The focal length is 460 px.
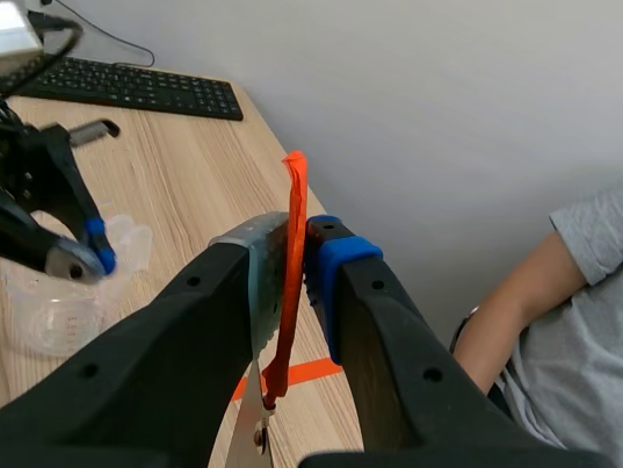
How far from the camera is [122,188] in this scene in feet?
1.910

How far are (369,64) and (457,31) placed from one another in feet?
0.542

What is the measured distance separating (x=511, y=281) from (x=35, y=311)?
683mm

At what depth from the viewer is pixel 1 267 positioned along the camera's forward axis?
44.5 cm

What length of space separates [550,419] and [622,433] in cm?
9.1

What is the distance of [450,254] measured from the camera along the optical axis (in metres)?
0.993

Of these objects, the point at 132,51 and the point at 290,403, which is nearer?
the point at 290,403

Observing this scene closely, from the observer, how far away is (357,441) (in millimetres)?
428

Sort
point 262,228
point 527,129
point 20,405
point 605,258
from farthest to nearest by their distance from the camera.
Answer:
point 527,129
point 605,258
point 262,228
point 20,405

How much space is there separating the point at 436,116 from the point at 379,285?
0.818m

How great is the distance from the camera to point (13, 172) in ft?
0.857

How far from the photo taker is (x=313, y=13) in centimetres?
80.9

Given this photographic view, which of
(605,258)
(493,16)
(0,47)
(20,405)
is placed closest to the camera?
(20,405)

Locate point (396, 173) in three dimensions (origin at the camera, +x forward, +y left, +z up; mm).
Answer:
(928, -175, 125)

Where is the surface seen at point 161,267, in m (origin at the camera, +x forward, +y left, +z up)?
(0.510, 0.163, -0.037)

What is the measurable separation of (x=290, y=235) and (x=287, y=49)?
82.1 centimetres

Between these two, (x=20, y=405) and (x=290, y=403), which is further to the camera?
(x=290, y=403)

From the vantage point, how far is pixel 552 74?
746 millimetres

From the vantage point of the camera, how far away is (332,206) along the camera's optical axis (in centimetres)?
101.1

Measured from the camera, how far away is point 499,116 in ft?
2.655

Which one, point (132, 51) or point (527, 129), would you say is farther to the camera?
point (132, 51)

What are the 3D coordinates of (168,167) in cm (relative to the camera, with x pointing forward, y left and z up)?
(64.7, 19.9, 9.3)

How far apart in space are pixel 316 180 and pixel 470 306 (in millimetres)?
465
